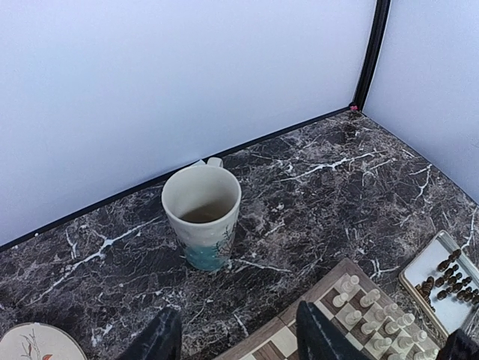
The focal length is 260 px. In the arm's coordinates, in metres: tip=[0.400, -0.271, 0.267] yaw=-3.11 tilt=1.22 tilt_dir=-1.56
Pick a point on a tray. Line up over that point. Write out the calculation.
Tray: at (421, 268)
Where the gripper would land: below the image
Error right in the image ≈ 0.335 m
Error up in the image ≈ 0.116 m
Image right, in the arm's axes = (cos(yaw), sin(yaw)) = (cos(-3.11), sin(-3.11)) = (-1.000, -0.032)
Image up, in the arm's axes = (-sin(yaw), cos(yaw)) = (0.032, -1.000)
Move = error right × image right + error up × image up = 0.335 × (-1.000, -0.032) + 0.116 × (0.032, -1.000) = (-0.331, -0.127) m
Goal = tip + move = (0.400, -0.271) + (-0.331, -0.127) = (0.069, -0.398) m
Distance to move = √((-0.331)² + (-0.127)²) = 0.355 m
Already lined up (within 0.02 m)? 0.355 ≥ 0.02, so no
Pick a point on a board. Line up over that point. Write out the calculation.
Board: at (273, 343)
Where the gripper would land: below the image
Error right in the image ≈ 0.050 m
Error up in the image ≈ 0.028 m
Image right, in the arm's axes = (cos(yaw), sin(yaw)) = (cos(-3.11), sin(-3.11)) = (-1.000, -0.032)
Image up, in the arm's axes = (-sin(yaw), cos(yaw)) = (0.032, -1.000)
Move = error right × image right + error up × image up = 0.050 × (-1.000, -0.032) + 0.028 × (0.032, -1.000) = (-0.049, -0.030) m
Goal = tip + move = (0.400, -0.271) + (-0.049, -0.030) = (0.351, -0.301) m
Distance to move = √((-0.049)² + (-0.030)²) = 0.057 m
Already lined up (within 0.02 m)? 0.057 ≥ 0.02, so no
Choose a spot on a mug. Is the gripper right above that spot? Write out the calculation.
Mug: at (202, 195)
Where the gripper would land: below the image
Error right in the image ≈ -0.040 m
Error up in the image ≈ 0.209 m
Image right, in the arm's axes = (cos(yaw), sin(yaw)) = (cos(-3.11), sin(-3.11)) = (-1.000, -0.032)
Image up, in the arm's axes = (-sin(yaw), cos(yaw)) = (0.032, -1.000)
Move = error right × image right + error up × image up = -0.040 × (-1.000, -0.032) + 0.209 × (0.032, -1.000) = (0.047, -0.208) m
Goal = tip + move = (0.400, -0.271) + (0.047, -0.208) = (0.447, -0.479) m
Distance to move = √(0.047² + (-0.208)²) = 0.213 m
Lined up (within 0.02 m)? 0.213 ≥ 0.02, so no
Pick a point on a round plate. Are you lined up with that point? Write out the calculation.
Round plate: at (40, 343)
Where the gripper would land: below the image
Error right in the image ≈ -0.279 m
Error up in the image ≈ -0.011 m, after correcting for the viewing angle (in raw pixels, the point is above the landing spot)
Image right, in the arm's axes = (cos(yaw), sin(yaw)) = (cos(-3.11), sin(-3.11)) = (-1.000, -0.032)
Image up, in the arm's axes = (-sin(yaw), cos(yaw)) = (0.032, -1.000)
Move = error right × image right + error up × image up = -0.279 × (-1.000, -0.032) + (-0.011) × (0.032, -1.000) = (0.279, 0.020) m
Goal = tip + move = (0.400, -0.271) + (0.279, 0.020) = (0.679, -0.251) m
Distance to move = √(0.279² + 0.020²) = 0.280 m
Lined up (within 0.02 m)? 0.280 ≥ 0.02, so no
